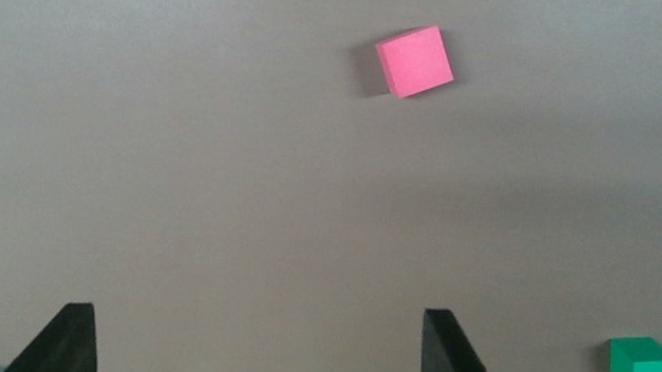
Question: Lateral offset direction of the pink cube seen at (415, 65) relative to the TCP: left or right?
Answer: Right, I think.

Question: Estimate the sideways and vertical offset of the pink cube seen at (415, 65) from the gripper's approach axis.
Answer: The gripper should go 13.3cm right and 9.2cm up.

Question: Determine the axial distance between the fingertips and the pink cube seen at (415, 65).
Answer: 41.4cm ahead.

